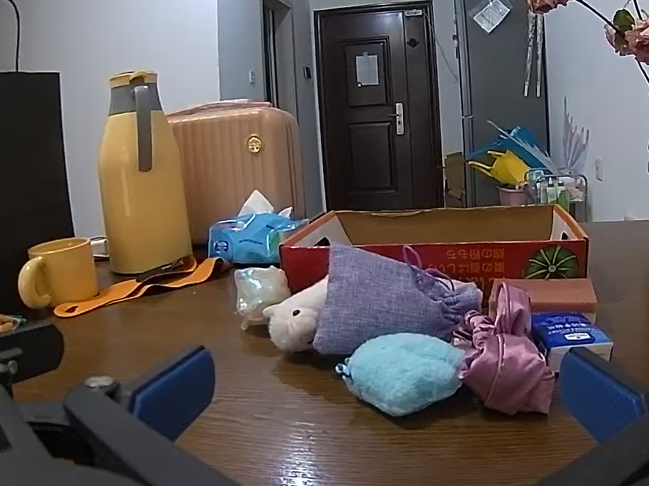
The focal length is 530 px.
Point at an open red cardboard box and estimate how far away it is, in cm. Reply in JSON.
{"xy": [560, 255], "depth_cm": 52.0}
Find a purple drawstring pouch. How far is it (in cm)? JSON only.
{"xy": [381, 300], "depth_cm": 41.4}
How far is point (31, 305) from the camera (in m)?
0.549
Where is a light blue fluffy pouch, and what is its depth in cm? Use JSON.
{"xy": [404, 371], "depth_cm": 34.2}
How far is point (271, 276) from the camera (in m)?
0.514
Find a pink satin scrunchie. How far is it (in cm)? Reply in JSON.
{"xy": [506, 360], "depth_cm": 32.3}
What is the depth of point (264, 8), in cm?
380.7
